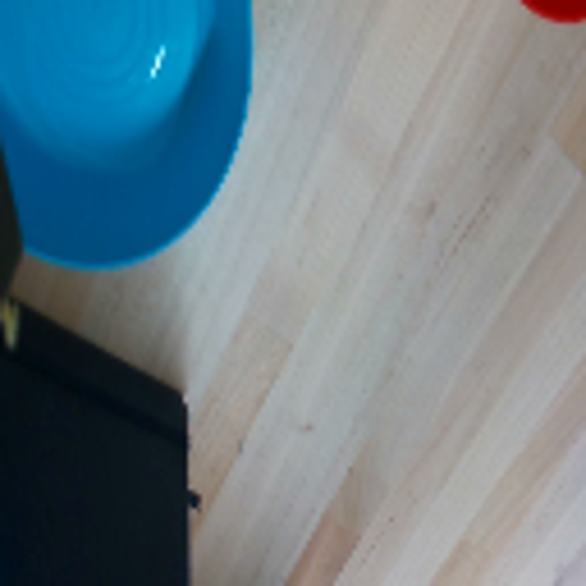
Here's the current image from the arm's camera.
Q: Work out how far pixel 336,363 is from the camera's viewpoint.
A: About 12.3 inches
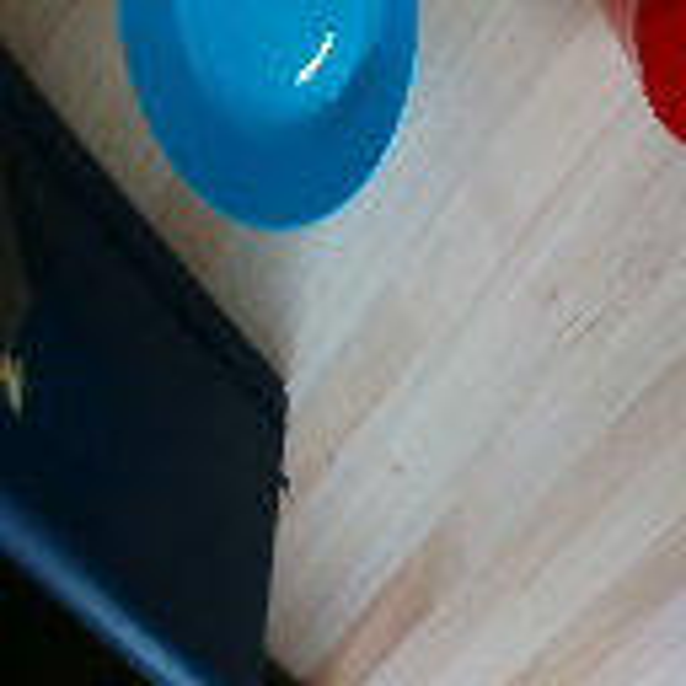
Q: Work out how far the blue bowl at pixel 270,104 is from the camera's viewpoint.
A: About 12.0 inches
